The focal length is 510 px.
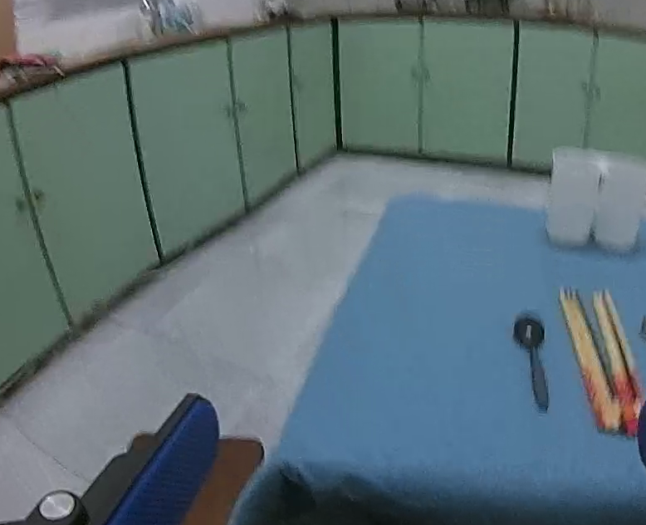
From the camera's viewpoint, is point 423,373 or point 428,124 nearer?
point 423,373

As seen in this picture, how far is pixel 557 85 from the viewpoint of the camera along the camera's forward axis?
81.16 inches

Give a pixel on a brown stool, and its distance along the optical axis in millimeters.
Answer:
(211, 513), 676 millimeters

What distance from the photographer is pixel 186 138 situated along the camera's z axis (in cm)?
174.7

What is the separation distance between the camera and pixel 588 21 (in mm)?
1946

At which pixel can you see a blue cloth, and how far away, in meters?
[427,347], 0.541 meters

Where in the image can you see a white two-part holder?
(594, 210)

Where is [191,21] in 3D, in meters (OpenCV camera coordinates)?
(-0.676, -1.129, 2.202)

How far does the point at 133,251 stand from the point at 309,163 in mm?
1160

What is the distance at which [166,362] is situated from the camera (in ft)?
4.458

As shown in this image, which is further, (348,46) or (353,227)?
(348,46)

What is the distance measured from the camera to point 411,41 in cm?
230.7

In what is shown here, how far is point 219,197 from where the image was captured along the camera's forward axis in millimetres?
1973

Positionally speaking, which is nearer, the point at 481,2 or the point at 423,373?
the point at 423,373

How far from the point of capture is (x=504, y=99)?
2.223 meters

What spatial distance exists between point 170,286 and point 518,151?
170.4cm

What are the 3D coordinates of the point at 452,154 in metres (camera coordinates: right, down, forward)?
(0.644, -0.553, 2.493)

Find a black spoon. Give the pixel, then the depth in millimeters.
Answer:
(535,355), 495 millimeters

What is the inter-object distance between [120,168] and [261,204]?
835mm

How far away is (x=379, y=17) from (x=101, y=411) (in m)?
2.118

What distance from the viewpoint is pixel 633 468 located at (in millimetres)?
355
